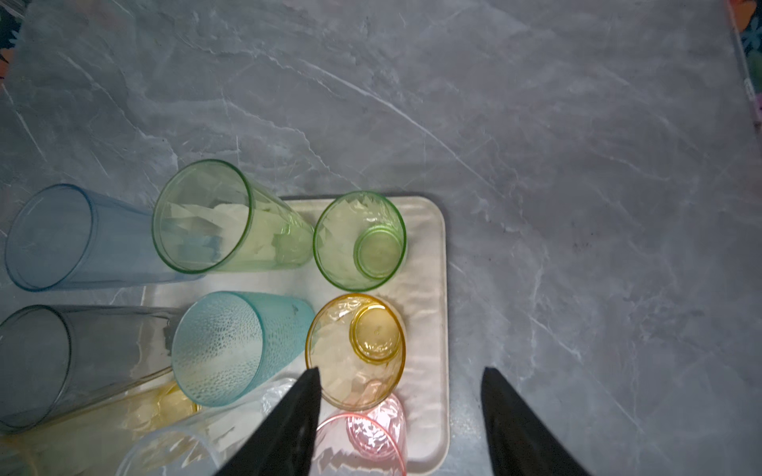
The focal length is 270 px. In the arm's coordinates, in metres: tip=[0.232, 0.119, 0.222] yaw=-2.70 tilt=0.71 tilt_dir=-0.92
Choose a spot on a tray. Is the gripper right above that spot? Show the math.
Tray: pixel (416, 288)
Spot straight below the gripper: (427, 323)
Gap right in the picture ≈ -0.011 m
Gap up in the picture ≈ 0.035 m
Picture right, in the arm's axes = (cos(yaw), sin(yaw)) = (cos(-2.70), sin(-2.70)) = (-0.904, -0.427)
Picture up, in the arm's axes = (-sin(yaw), cos(yaw)) = (0.427, -0.904)
Move = gap right × picture right + gap up × picture up = -0.011 × (-0.904, -0.427) + 0.035 × (0.427, -0.904) = (0.025, -0.027) m
Goal = tip + move = (0.232, 0.119) + (0.025, -0.027) = (0.257, 0.092) m
Distance to move = √(0.025² + (-0.027)²) = 0.037 m
Lined up (within 0.02 m)? 0.037 ≥ 0.02, so no
